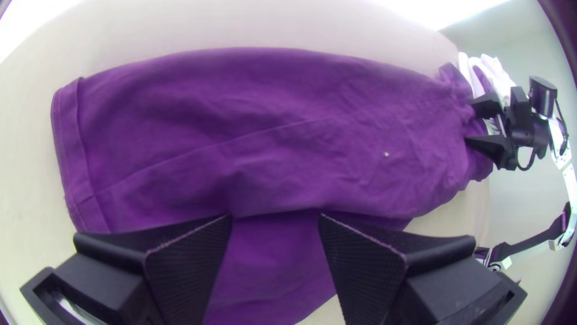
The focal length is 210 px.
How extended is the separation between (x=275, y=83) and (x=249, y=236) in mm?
92

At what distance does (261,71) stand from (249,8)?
8.8cm

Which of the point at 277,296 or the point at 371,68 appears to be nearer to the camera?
the point at 277,296

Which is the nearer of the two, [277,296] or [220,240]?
[220,240]

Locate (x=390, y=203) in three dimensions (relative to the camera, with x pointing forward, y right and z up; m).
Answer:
(0.135, 0.086, -0.027)

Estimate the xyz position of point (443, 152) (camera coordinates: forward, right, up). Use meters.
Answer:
(0.159, 0.173, 0.014)

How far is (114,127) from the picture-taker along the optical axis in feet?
0.302

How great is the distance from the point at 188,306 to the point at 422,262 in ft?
0.253

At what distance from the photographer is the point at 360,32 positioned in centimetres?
19.3

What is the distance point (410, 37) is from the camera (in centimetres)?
24.7

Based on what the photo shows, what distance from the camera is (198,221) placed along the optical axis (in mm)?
80

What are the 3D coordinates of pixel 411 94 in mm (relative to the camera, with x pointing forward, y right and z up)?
(162, 134, 70)

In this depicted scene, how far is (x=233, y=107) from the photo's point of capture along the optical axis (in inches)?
4.28

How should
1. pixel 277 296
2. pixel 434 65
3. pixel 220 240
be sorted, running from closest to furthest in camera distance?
pixel 220 240 → pixel 277 296 → pixel 434 65

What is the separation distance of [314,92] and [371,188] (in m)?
0.076

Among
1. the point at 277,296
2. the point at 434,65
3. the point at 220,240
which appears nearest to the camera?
the point at 220,240

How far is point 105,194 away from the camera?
89mm

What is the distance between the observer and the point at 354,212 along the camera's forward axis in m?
0.131

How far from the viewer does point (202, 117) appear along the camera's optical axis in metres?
0.104

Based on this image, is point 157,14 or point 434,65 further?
point 434,65

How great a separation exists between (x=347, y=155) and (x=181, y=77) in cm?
11.2

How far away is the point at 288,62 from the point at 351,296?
0.433 ft

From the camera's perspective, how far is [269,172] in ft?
0.359
